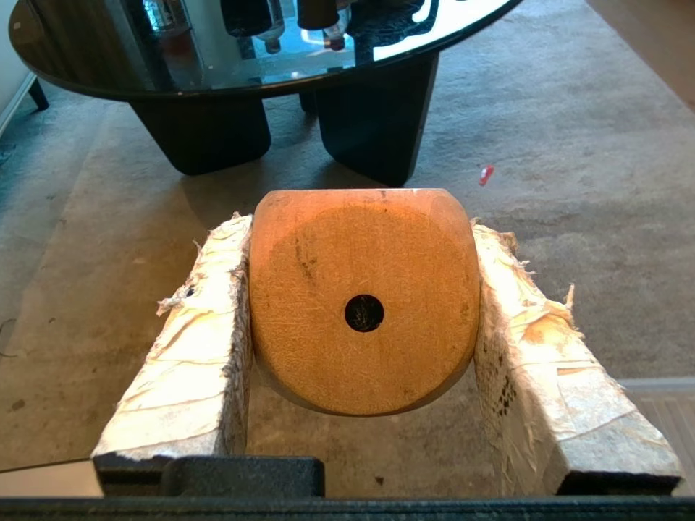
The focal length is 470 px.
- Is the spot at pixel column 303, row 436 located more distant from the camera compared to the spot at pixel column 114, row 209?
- no
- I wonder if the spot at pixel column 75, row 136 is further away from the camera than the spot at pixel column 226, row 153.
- yes
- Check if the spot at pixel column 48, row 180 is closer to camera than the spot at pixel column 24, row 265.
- no
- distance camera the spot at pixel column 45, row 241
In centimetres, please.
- 104.1 cm
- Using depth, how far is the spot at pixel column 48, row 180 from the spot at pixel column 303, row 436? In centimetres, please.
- 99.0 cm
